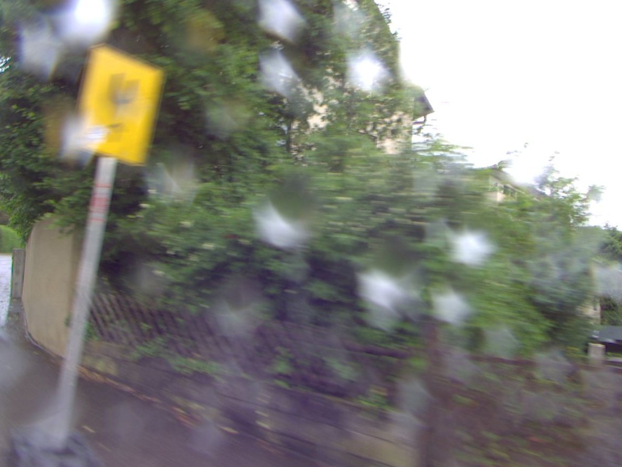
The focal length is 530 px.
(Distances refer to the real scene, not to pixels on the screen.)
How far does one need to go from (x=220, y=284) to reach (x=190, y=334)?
2.32 feet

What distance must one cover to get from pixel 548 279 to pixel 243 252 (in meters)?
4.30

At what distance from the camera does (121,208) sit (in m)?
7.14

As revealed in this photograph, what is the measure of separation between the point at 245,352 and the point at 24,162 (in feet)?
11.9

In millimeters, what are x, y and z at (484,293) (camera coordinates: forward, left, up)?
(5017, -1669, -561)

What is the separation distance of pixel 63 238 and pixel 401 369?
4.55 metres

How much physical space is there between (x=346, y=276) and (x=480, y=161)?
1635 mm

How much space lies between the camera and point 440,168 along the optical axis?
199 inches

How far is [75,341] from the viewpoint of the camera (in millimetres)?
6873

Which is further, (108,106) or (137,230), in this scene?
(137,230)

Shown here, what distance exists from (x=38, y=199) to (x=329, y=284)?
15.6ft

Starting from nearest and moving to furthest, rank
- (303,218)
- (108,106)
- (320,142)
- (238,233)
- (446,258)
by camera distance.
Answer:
(108,106) < (446,258) < (303,218) < (238,233) < (320,142)

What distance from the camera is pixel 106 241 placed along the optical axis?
6.92m

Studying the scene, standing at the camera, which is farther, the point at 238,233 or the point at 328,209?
the point at 238,233

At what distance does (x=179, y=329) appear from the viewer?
5.98m

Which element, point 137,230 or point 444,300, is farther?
point 137,230

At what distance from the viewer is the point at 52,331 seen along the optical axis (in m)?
7.22

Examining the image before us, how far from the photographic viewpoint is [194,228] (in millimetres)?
5419

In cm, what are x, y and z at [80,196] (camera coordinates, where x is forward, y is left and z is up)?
(660, 283, 42)

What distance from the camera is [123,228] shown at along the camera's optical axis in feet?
21.0

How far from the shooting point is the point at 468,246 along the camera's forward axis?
187 inches

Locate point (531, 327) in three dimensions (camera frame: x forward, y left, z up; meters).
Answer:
(6.79, -2.88, -1.18)

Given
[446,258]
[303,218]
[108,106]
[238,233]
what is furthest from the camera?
[238,233]
